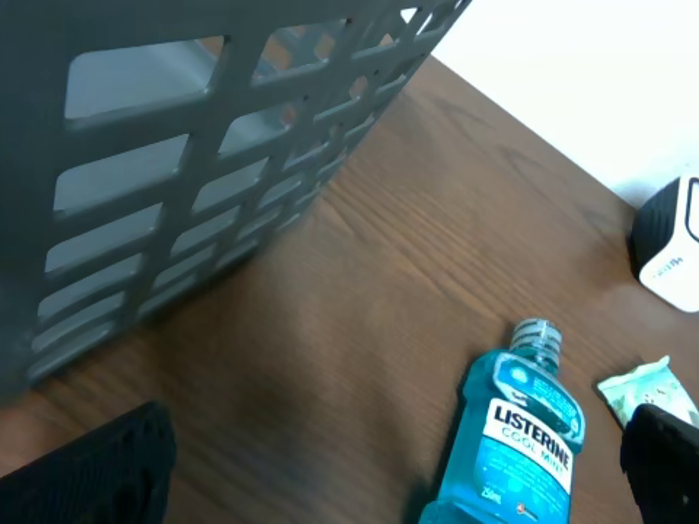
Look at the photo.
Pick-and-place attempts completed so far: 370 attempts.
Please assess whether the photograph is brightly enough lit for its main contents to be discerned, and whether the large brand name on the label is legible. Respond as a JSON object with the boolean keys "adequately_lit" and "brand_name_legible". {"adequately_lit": true, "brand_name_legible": true}
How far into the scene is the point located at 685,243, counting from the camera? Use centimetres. 42.0
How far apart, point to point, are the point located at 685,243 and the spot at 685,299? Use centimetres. 6.7
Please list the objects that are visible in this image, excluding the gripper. The visible objects are a grey slotted basket, a bottle of Listerine, a small pale green packet, and a white and black object, all on a wood-grain surface.
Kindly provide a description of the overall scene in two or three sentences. The photograph shows a brown wood-grain surface with a grey slotted plastic basket at the upper left and a blue-green bottle of Listerine Cool Mint towards the lower right. A small pale green packet and a white and black object are at the right, and a plain white area fills the upper right corner. Dark gripper fingers intrude at the lower left and lower right edges.
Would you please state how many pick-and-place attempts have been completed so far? A total of 370 attempts have been completed so far.
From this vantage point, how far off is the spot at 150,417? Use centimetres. 9.7
